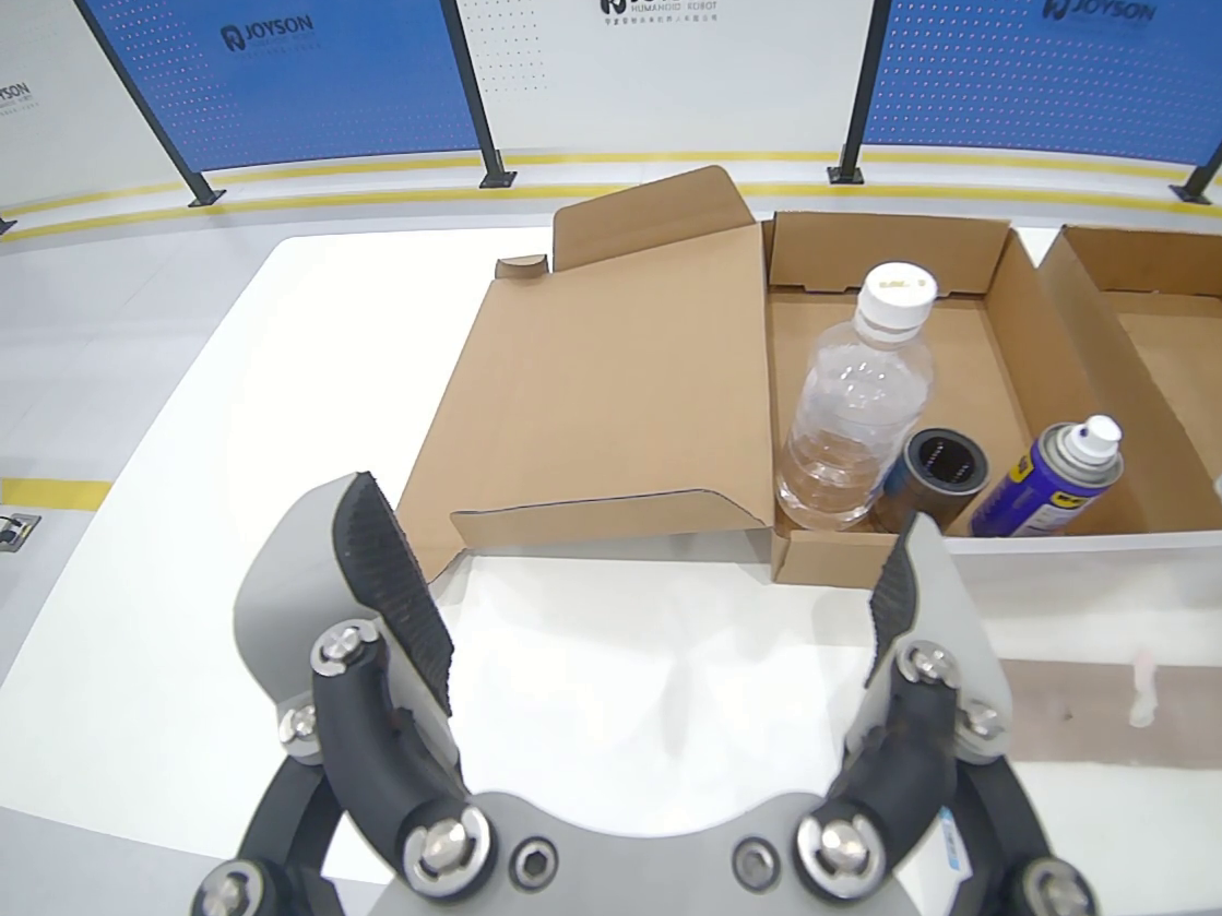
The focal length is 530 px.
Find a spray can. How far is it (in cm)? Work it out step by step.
Location: (1070, 465)
Endpoints: (1023, 457), (1079, 513)
Size in the image = sqrt((1079 - 1023)^2 + (513 - 457)^2) = 79 px
True size: about 4.4 cm
Depth = focal length * true size / size in the image = 530 * 4.4 / 79 = 29.5 cm
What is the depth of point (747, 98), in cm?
193.8
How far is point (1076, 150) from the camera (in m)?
1.98
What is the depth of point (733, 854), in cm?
5.7
